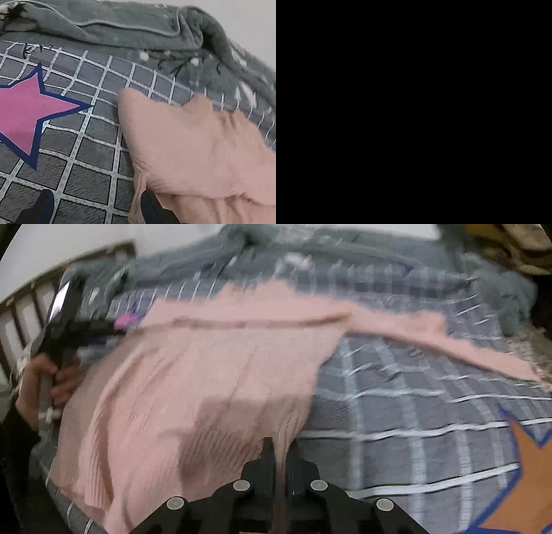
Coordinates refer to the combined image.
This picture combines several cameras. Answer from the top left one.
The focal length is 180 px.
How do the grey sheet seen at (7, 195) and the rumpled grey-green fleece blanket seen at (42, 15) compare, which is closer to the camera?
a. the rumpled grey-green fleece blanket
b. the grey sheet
b.

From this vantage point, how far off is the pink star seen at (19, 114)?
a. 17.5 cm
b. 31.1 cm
a.

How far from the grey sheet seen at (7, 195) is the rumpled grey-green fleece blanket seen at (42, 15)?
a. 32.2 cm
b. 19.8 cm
a.

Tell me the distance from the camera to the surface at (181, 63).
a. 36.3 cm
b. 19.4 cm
a.

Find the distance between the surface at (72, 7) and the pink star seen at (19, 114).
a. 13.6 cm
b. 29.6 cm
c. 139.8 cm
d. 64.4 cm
b.

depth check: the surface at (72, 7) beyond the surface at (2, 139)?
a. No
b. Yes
b.

